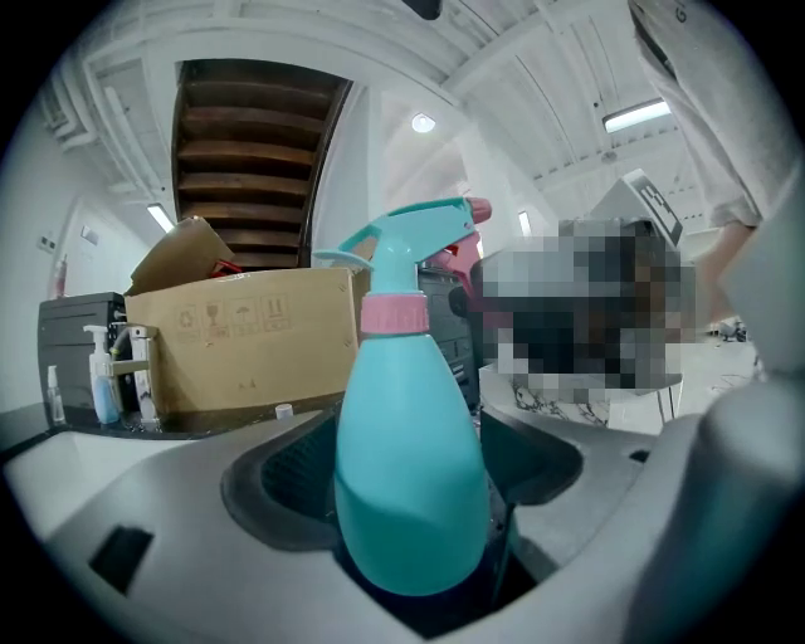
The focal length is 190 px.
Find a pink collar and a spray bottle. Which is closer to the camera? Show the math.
Pink collar: pixel (395, 312), depth ≈ 7.3 cm
Spray bottle: pixel (409, 466), depth ≈ 5.3 cm
Compare the depths: 5.3 < 7.3
Closer: spray bottle
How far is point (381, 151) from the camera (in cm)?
79.6
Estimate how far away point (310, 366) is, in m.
0.37
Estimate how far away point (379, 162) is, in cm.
78.1
